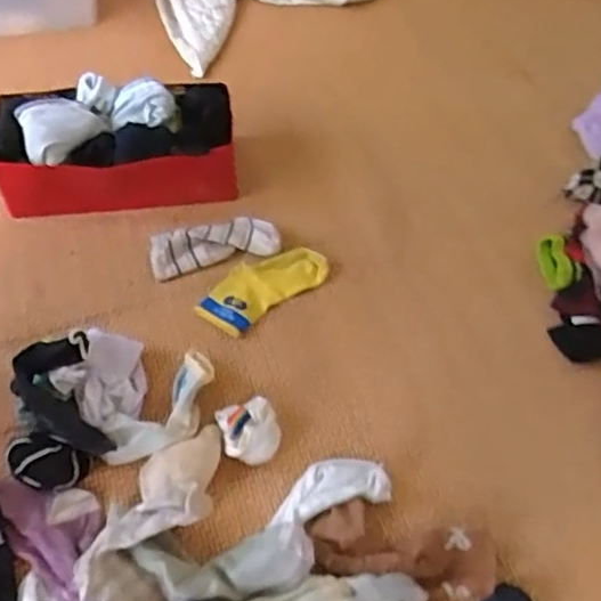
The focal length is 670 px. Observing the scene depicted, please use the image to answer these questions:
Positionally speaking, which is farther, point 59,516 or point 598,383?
point 598,383

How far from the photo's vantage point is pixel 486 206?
2.849 feet

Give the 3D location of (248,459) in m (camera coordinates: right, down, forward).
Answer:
(-0.049, 0.150, 0.646)

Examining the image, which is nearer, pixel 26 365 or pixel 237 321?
pixel 26 365

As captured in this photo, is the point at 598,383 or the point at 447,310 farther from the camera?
the point at 447,310

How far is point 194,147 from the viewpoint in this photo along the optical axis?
0.785 metres

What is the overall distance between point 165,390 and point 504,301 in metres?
0.402

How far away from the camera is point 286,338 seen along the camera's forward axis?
754 mm

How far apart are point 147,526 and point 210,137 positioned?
44.7 centimetres

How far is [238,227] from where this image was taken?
818mm

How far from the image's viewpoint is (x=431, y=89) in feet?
3.389

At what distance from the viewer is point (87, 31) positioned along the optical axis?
104.5 centimetres

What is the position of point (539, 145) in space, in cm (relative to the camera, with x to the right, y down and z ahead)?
(33.8, -21.9, 92.1)

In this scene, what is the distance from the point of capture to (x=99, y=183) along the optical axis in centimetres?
78.7

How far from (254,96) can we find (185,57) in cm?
11.9

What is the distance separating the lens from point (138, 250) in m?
0.806

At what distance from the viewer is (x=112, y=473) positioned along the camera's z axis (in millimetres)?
659

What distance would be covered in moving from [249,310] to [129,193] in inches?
8.31

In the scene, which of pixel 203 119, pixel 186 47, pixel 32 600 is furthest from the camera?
pixel 186 47

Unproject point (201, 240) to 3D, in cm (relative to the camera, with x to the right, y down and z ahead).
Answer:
(-11.9, -7.3, 80.8)

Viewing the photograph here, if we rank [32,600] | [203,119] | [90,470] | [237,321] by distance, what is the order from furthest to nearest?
[203,119] → [237,321] → [90,470] → [32,600]

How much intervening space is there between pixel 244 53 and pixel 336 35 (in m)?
0.178

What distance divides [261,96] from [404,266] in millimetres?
398
